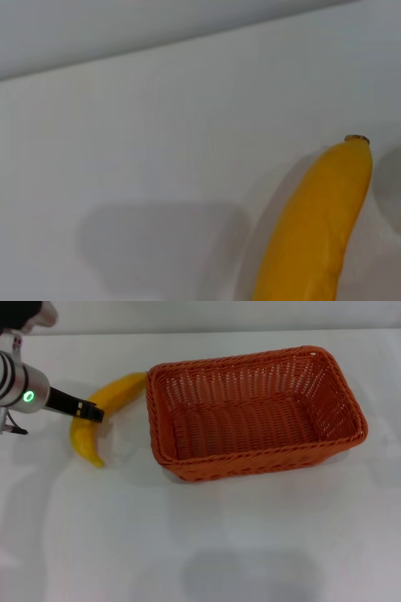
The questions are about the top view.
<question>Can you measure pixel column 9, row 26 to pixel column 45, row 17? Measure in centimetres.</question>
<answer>The distance separating pixel column 9, row 26 and pixel column 45, row 17 is roughly 3 cm.</answer>
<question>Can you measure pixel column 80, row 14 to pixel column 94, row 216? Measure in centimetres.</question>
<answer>The distance separating pixel column 80, row 14 and pixel column 94, row 216 is roughly 17 cm.</answer>
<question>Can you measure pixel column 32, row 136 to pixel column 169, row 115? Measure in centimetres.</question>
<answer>The distance separating pixel column 32, row 136 and pixel column 169, row 115 is roughly 12 cm.</answer>
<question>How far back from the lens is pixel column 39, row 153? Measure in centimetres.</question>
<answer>Pixel column 39, row 153 has a depth from the camera of 32 cm.</answer>
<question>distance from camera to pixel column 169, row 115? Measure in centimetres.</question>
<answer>From the look of it, pixel column 169, row 115 is 32 cm from the camera.</answer>
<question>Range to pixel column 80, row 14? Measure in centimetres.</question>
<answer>From the look of it, pixel column 80, row 14 is 32 cm from the camera.</answer>
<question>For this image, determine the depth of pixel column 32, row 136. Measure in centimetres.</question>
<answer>From the viewpoint of this photo, pixel column 32, row 136 is 32 cm away.</answer>
